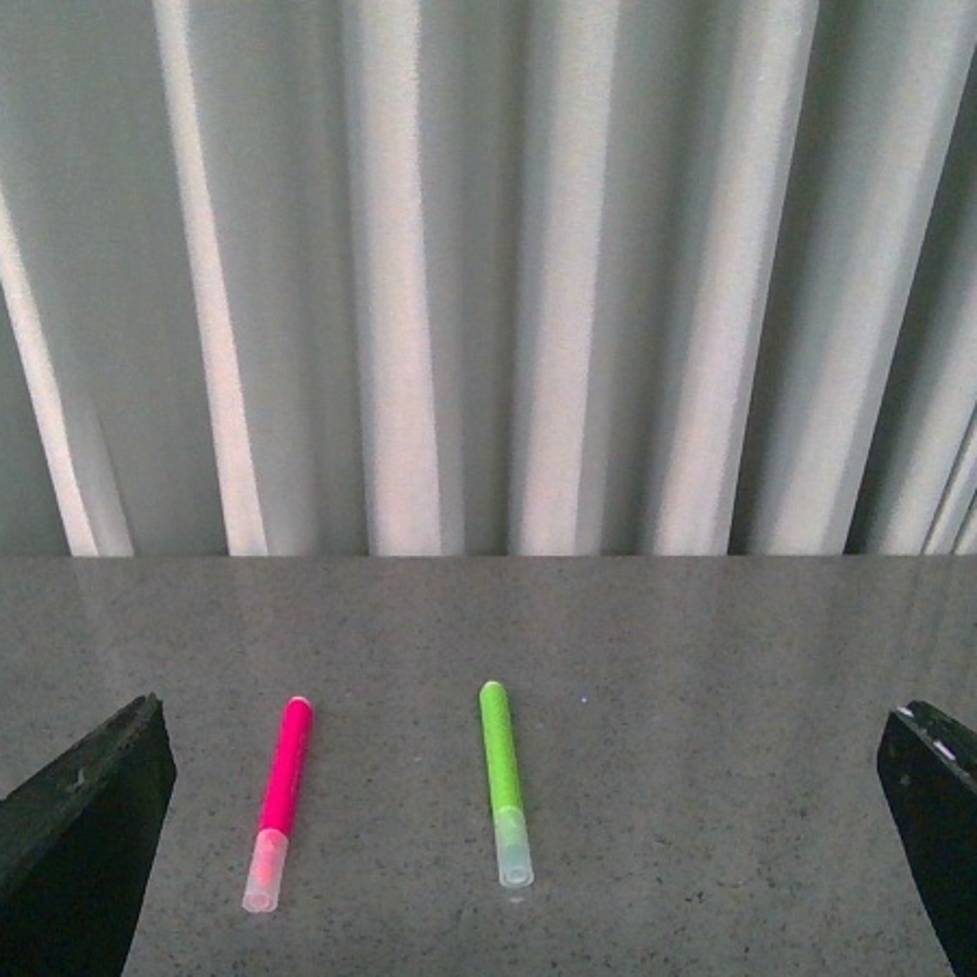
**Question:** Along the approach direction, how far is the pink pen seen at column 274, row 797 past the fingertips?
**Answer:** That'd be 235 mm.

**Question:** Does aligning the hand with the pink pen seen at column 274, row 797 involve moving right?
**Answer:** no

